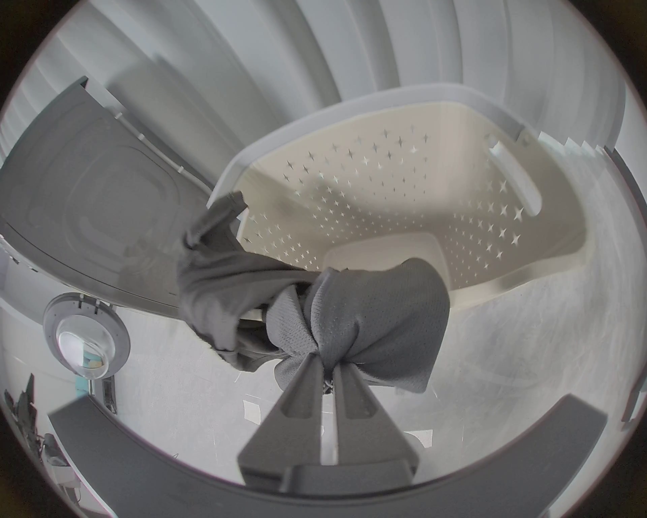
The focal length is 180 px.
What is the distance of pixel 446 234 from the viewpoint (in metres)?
0.345

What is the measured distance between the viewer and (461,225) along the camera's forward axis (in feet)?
0.884

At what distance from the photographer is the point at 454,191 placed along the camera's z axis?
255mm

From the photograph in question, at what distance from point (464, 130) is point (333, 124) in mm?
187

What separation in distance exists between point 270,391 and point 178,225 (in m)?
0.543

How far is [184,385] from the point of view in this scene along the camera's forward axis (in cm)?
57.4

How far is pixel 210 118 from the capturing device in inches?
14.62

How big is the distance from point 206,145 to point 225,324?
2.088ft

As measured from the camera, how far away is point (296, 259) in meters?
0.403

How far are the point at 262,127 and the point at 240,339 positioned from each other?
58.4 cm

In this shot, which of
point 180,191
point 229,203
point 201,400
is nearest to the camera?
point 229,203

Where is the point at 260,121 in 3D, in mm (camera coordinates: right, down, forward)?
(-195, -420, 436)

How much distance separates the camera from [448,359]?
30.5 centimetres

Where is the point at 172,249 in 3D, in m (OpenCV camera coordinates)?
(-0.392, -0.023, 0.365)

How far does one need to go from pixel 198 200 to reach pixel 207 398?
75.1cm

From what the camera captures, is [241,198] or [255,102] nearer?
[241,198]

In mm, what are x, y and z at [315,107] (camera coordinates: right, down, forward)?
(-23, -409, 383)

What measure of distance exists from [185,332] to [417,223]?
1.065 metres

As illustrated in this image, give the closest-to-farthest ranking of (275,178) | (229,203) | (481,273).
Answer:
1. (229,203)
2. (481,273)
3. (275,178)

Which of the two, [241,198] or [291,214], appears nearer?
[241,198]

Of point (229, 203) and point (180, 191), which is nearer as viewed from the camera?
point (229, 203)

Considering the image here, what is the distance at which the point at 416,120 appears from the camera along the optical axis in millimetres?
192

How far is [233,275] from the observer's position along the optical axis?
173 mm
